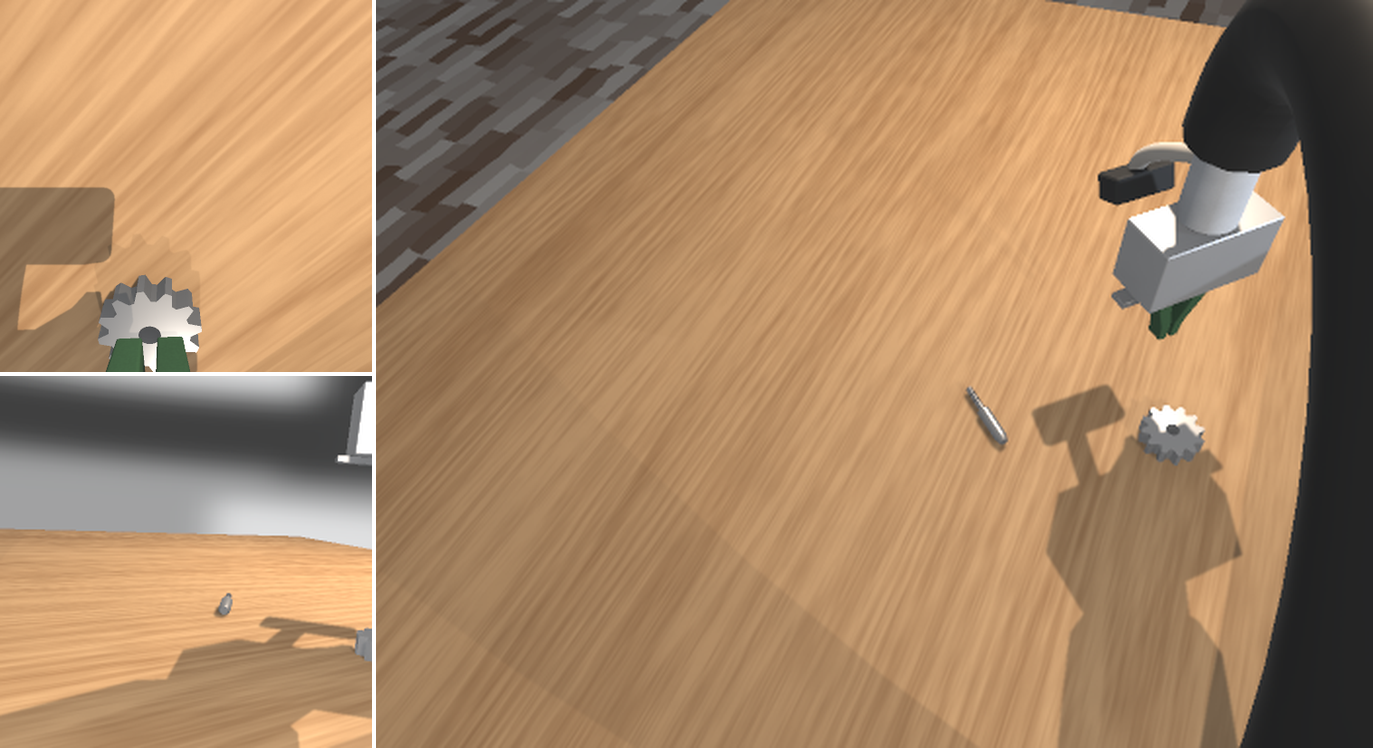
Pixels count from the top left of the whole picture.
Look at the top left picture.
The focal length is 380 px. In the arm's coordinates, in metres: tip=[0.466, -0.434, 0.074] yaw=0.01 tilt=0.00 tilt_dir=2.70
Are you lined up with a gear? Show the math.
Gear: pixel (149, 313)
Spot straight below the gripper: (159, 226)
Offset right in the image ≈ -0.007 m
Offset up in the image ≈ -0.042 m
Image right, in the arm's axes = (cos(yaw), sin(yaw)) = (cos(0.01), sin(0.01)) = (1.000, 0.010)
Image up, in the arm's axes = (-sin(yaw), cos(yaw)) = (-0.010, 1.000)
Move = offset right * image right + offset up * image up = -0.007 * (1.000, 0.010) + (-0.042) * (-0.010, 1.000) = (-0.007, -0.042) m
Target = tip + move = (0.466, -0.434) + (-0.007, -0.042) = (0.459, -0.476) m
Distance to move = sqrt((-0.007)^2 + (-0.042)^2) = 0.043 m
Lined up (within 0.02 m)? 0.043 >= 0.02, so no
